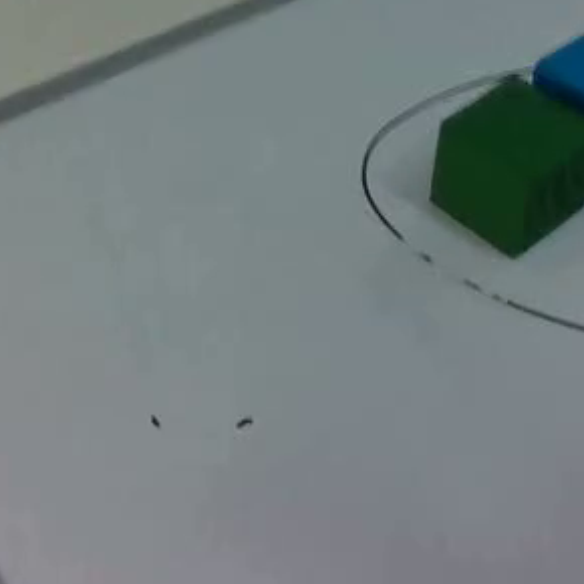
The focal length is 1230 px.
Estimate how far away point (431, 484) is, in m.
0.451
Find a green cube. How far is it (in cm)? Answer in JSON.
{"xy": [518, 158], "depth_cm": 49.9}
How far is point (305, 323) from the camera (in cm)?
50.7
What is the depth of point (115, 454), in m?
0.465
